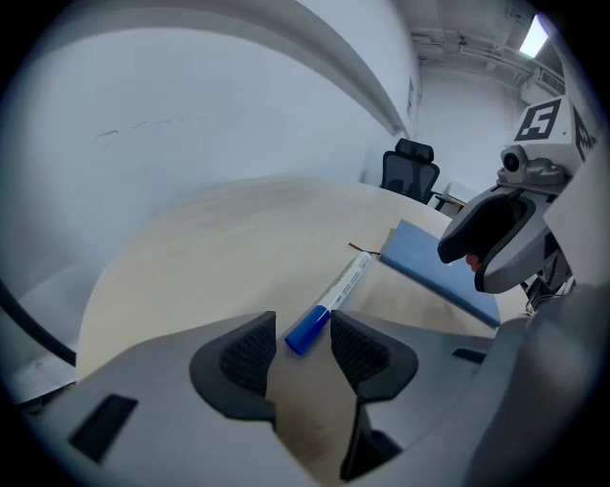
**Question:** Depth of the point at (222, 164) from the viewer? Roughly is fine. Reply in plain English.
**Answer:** Maybe 19 inches.

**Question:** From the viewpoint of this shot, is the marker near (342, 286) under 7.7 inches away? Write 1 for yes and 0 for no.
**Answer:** 1

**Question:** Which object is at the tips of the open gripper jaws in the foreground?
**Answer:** a marker with a blue cap

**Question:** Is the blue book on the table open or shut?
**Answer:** shut

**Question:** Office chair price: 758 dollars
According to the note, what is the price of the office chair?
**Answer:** 758 dollars

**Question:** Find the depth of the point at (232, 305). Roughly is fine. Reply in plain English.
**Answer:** Estimated at 5 inches.

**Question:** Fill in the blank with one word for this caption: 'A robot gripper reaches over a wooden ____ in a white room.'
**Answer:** table

